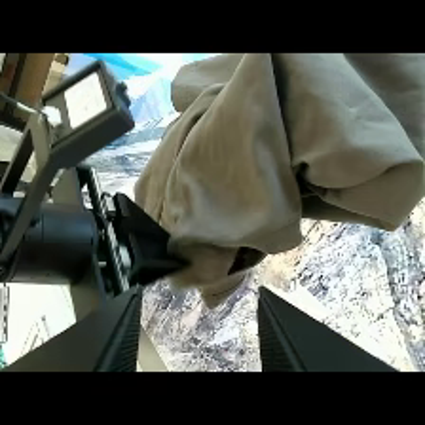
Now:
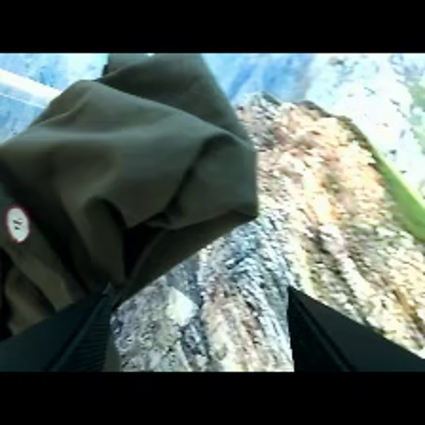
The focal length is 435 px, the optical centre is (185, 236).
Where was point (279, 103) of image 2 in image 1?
out of view
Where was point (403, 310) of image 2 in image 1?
out of view
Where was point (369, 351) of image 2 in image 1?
on the gripper
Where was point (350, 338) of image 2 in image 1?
on the gripper
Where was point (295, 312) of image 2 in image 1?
on the gripper
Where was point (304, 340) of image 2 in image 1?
on the gripper
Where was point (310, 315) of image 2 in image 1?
on the gripper
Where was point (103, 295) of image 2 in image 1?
on the gripper
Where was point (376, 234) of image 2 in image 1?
out of view
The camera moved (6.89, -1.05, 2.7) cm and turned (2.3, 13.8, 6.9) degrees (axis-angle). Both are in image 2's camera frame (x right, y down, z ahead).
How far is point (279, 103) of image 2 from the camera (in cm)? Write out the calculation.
In image 1: out of view, so can't triangulate
Depth ~ 29.2 cm
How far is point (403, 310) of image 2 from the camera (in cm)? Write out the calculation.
In image 1: out of view, so can't triangulate
Depth ~ 24.3 cm
